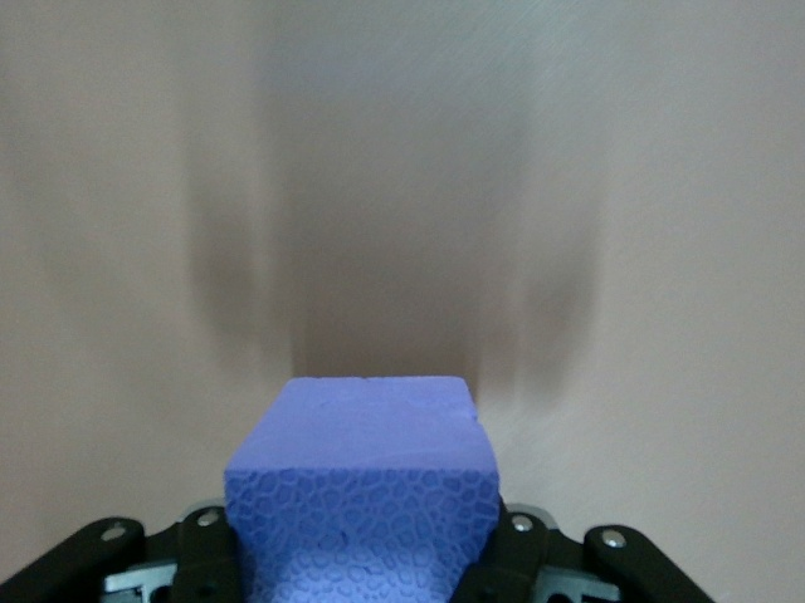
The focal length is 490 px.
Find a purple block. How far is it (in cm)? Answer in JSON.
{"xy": [361, 484], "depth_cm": 10.4}
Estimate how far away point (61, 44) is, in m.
0.176
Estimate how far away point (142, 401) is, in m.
0.196
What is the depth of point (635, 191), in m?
0.162
